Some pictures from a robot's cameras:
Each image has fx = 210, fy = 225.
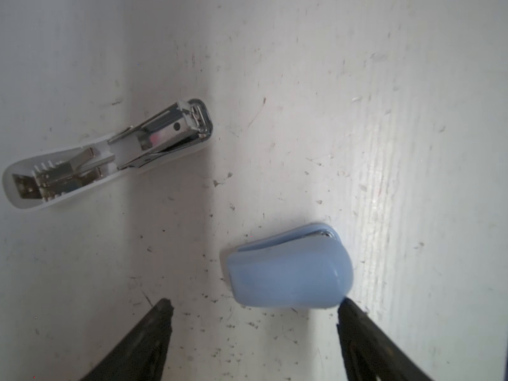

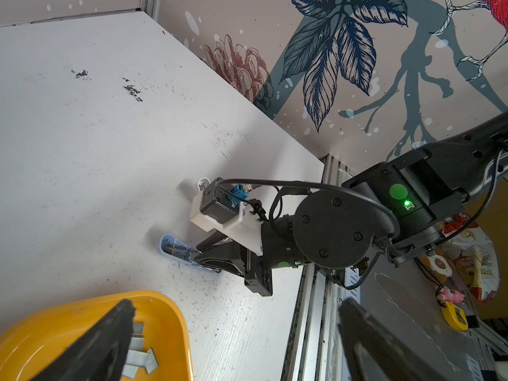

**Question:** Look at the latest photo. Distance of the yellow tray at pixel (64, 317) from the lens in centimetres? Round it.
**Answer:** Roughly 19 centimetres.

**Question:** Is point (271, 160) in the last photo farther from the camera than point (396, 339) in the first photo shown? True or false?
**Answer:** True.

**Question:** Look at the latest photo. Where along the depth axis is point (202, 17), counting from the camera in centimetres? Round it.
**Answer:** Roughly 61 centimetres.

